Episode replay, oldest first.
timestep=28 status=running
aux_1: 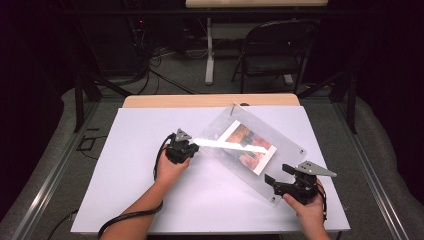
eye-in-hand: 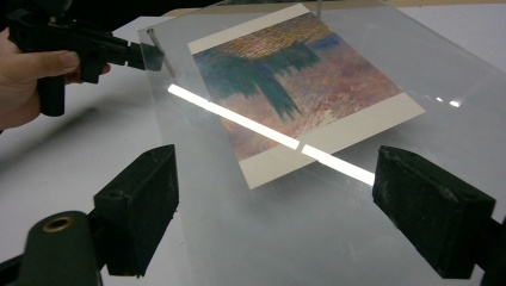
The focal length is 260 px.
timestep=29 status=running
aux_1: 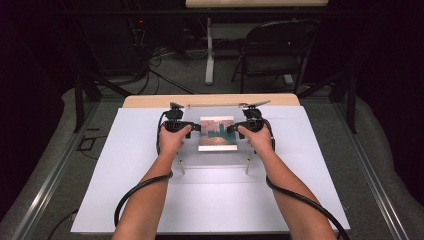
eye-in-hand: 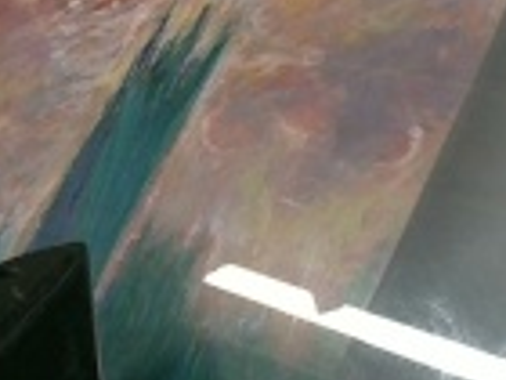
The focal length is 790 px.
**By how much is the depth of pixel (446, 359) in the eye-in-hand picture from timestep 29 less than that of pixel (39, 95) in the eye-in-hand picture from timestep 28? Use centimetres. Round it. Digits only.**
21

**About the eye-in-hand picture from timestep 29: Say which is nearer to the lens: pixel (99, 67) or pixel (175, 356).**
pixel (175, 356)

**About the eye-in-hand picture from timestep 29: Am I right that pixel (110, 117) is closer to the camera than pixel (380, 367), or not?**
No

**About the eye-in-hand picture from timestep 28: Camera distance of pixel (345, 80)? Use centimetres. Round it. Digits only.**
21

